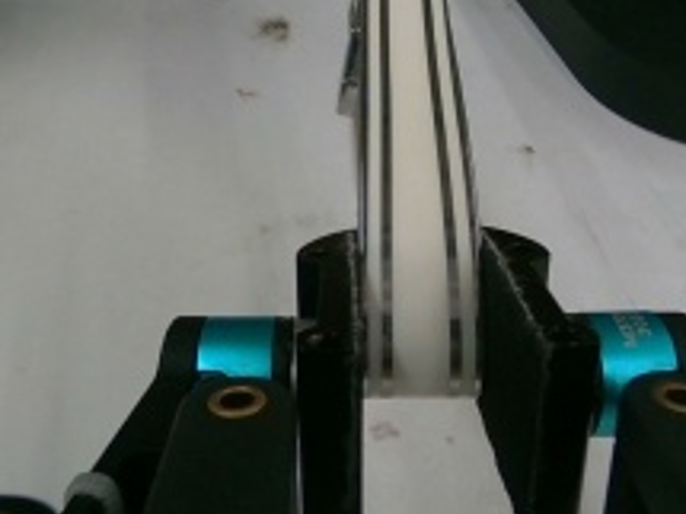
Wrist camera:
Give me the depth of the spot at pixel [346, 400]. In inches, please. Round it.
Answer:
approximately 3 inches
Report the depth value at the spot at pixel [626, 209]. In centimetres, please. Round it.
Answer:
approximately 28 centimetres
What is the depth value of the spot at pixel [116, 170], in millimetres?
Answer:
approximately 309 millimetres
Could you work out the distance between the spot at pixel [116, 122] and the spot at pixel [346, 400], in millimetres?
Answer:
approximately 292 millimetres
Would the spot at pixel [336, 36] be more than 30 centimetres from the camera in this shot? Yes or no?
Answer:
yes
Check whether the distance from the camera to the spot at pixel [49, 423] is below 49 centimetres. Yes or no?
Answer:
yes
